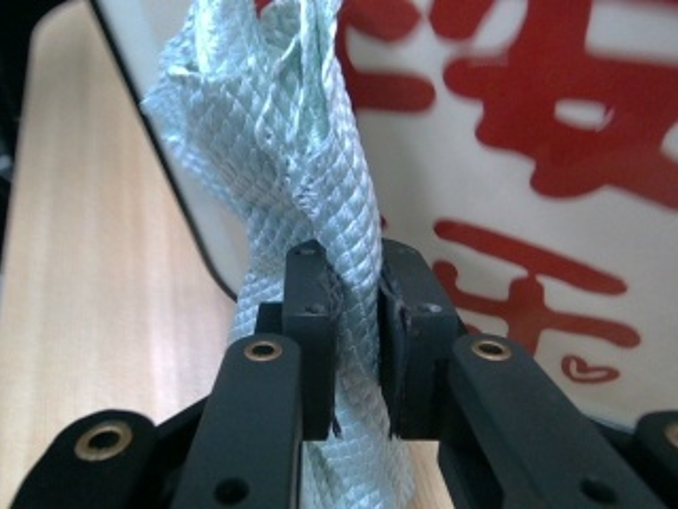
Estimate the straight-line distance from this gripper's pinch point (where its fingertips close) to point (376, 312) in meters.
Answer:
0.022

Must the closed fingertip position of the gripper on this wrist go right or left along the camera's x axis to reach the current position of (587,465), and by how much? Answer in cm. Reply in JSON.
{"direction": "right", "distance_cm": 2.5}

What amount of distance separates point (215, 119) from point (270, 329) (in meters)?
0.039

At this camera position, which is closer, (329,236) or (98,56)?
(329,236)

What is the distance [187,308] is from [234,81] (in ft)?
0.407

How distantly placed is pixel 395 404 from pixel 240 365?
31mm

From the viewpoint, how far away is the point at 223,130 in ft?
0.274

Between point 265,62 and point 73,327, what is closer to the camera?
point 265,62

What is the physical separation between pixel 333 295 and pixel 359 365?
0.017 metres

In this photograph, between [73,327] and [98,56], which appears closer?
[73,327]

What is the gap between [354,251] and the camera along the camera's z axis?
0.088m

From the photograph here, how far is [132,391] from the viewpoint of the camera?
0.563 ft

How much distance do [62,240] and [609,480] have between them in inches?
9.29

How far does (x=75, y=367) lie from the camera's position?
0.598 feet

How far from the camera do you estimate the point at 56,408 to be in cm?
17.6

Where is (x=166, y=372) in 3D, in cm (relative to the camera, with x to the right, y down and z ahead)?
(-6.6, 4.5, 17.2)

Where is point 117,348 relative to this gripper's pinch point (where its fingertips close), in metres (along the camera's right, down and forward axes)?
(-0.092, 0.032, 0.069)

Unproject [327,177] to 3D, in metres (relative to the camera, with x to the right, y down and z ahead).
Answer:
(-0.002, -0.014, 0.084)

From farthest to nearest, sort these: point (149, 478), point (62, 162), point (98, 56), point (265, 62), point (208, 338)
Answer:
1. point (98, 56)
2. point (62, 162)
3. point (208, 338)
4. point (265, 62)
5. point (149, 478)

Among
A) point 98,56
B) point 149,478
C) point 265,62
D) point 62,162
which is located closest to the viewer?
point 149,478

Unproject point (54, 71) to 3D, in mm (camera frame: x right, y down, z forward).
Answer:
(-186, -120, 287)

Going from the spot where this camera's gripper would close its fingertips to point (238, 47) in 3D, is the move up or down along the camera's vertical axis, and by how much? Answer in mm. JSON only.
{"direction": "up", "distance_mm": 43}

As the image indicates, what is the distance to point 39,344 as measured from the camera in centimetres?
19.2

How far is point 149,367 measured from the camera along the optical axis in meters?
0.175

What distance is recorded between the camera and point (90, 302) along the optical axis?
19.6 centimetres

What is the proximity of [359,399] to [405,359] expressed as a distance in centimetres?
2.1

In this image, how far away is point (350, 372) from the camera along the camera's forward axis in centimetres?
9.3
